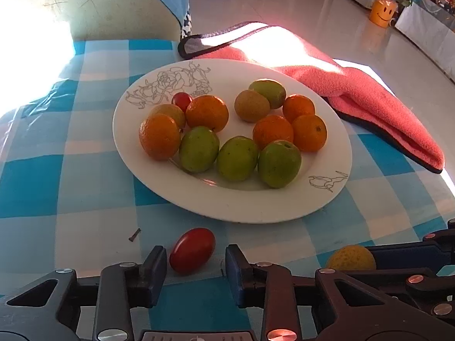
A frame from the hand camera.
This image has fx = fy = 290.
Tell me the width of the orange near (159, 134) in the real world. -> ~2.7 centimeters
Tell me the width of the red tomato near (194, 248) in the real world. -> ~2.1 centimeters
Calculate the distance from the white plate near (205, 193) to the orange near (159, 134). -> ~5.0 centimeters
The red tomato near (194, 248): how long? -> ~3.1 centimeters
